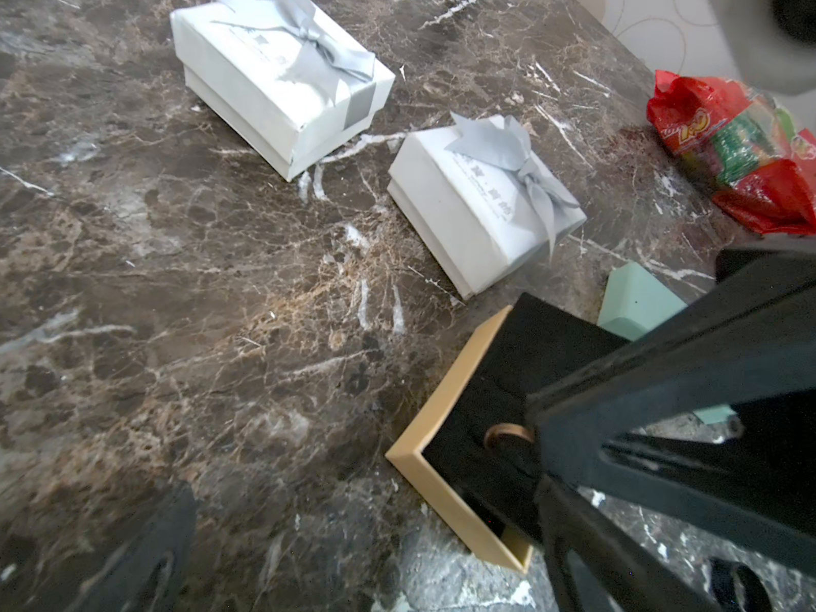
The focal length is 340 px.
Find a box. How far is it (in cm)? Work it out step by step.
Pixel: (469, 212)
Opposite edges: (416, 132), (512, 270)
Size in the image = √((512 − 416)² + (270 − 132)²) = 168 px
True size ≈ 7.3 cm
Distance = focal length × true size ÷ size in the image = 340 × 7.3 ÷ 168 = 14.8 cm
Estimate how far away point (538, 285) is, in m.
0.200
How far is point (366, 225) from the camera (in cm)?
17.7
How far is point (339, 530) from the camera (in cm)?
11.6
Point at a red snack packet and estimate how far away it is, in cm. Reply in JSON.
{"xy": [762, 163], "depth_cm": 30.3}
